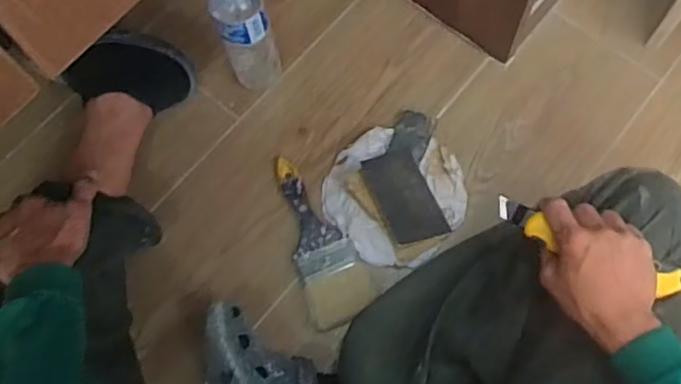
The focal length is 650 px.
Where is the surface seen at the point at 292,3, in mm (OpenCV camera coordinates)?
(-68, -270, 929)

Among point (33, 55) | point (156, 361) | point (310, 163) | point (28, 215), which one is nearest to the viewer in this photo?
point (33, 55)

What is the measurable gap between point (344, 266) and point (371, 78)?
0.271 meters

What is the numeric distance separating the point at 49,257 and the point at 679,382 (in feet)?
1.799

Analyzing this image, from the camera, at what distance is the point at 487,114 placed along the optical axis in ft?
2.800

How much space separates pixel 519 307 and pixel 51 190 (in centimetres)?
48.3

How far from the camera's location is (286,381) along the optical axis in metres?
0.669

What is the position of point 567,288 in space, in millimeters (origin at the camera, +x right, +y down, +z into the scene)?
(196, 83, 553)

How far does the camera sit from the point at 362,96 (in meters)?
0.877

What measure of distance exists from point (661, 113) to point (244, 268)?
0.579m

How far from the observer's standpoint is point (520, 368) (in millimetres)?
624

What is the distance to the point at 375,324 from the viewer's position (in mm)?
700

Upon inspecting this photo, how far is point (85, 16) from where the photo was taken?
22.8 cm

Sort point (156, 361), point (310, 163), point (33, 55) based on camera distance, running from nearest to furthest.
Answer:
1. point (33, 55)
2. point (156, 361)
3. point (310, 163)

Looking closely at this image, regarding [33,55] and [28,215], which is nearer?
[33,55]

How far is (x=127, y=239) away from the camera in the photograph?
0.680m

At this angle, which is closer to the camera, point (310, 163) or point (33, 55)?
point (33, 55)

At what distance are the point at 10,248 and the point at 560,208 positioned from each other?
504 mm

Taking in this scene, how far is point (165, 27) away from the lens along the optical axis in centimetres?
92.1

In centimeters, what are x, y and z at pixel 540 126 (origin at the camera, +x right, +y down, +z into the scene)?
(26.5, -8.6, 84.8)

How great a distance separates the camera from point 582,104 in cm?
85.5

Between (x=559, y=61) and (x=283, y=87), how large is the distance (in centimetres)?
38.0

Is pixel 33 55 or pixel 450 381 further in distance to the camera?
pixel 450 381
